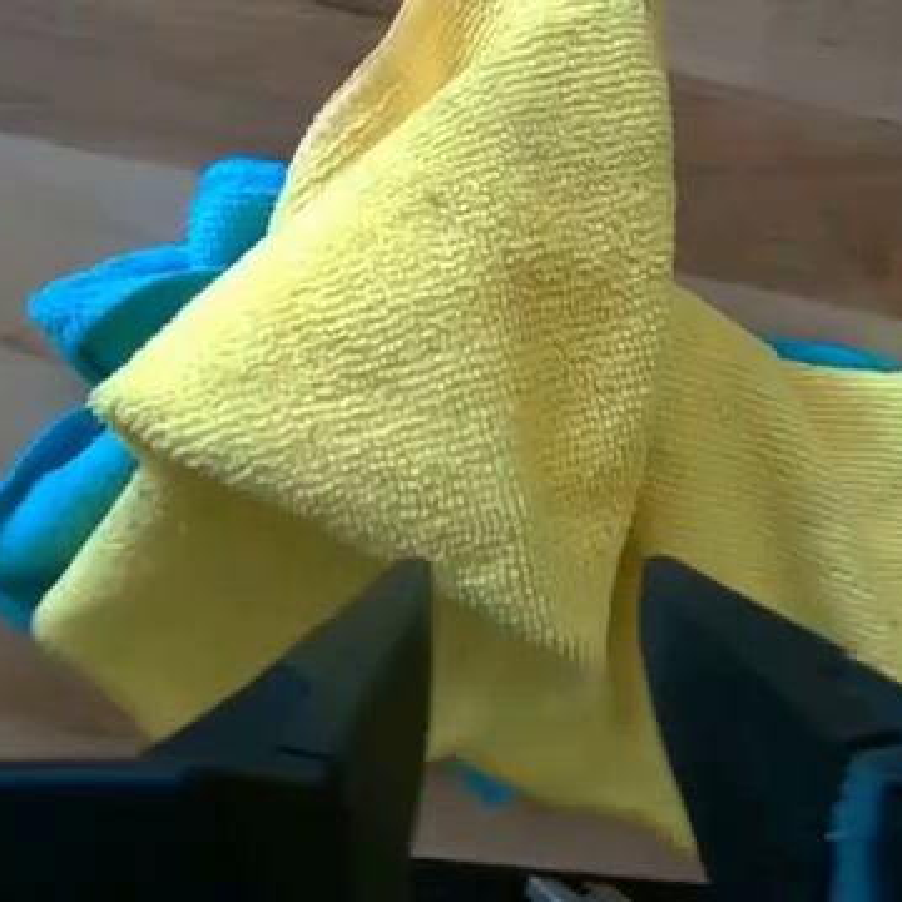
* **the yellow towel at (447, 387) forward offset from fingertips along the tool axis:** 0.035 m
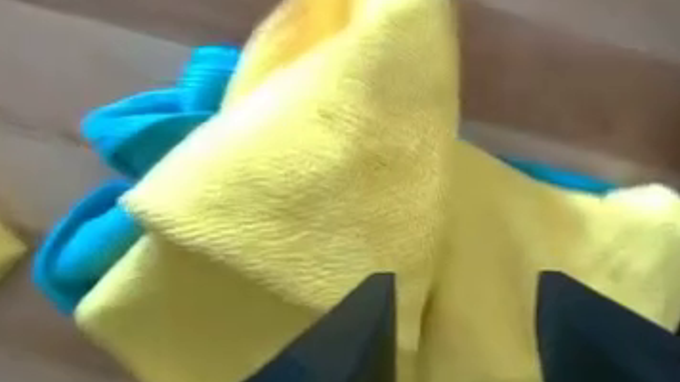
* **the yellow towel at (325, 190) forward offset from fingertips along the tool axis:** 0.078 m
